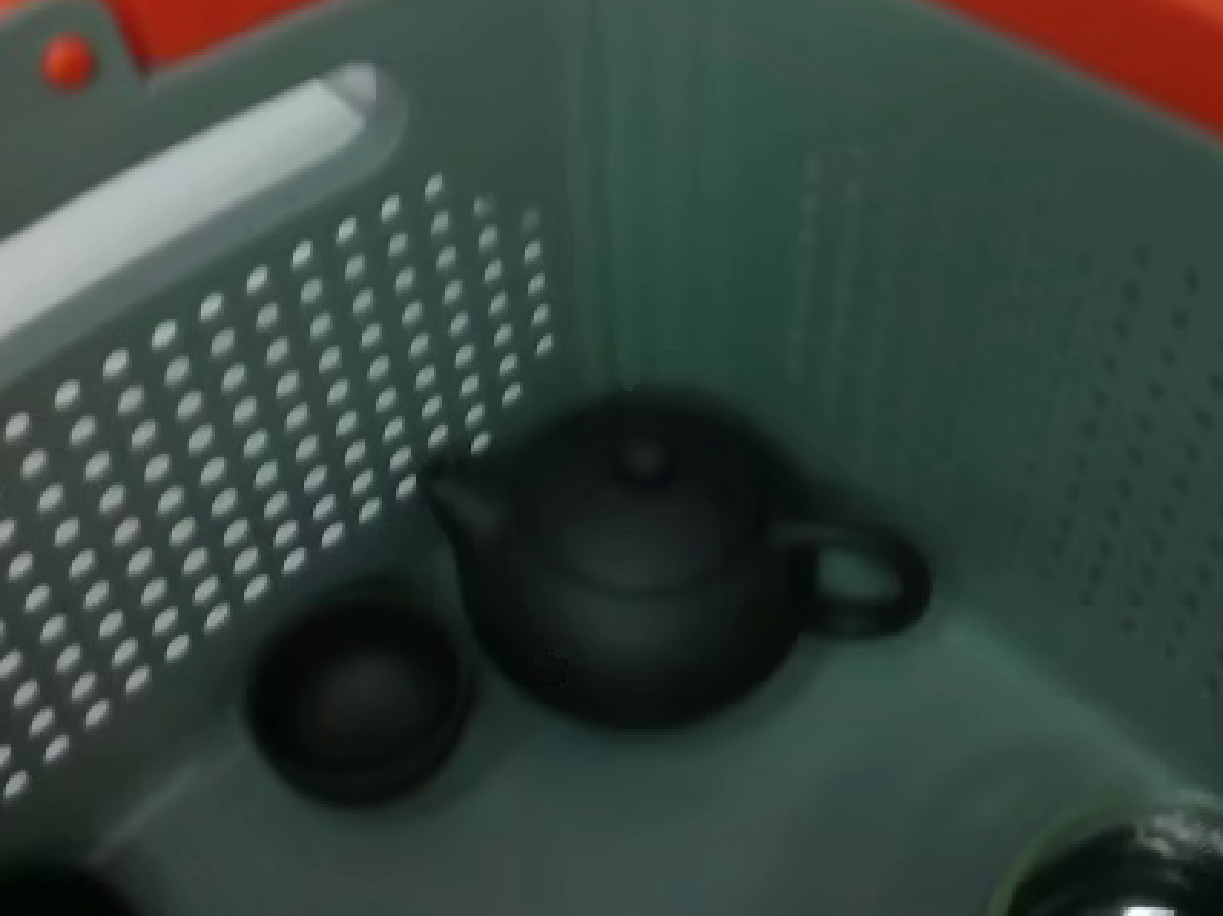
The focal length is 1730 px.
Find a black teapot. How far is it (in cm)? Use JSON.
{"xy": [638, 558], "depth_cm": 37.1}
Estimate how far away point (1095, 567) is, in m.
0.369
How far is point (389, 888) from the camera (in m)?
0.368
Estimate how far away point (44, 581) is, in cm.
33.1
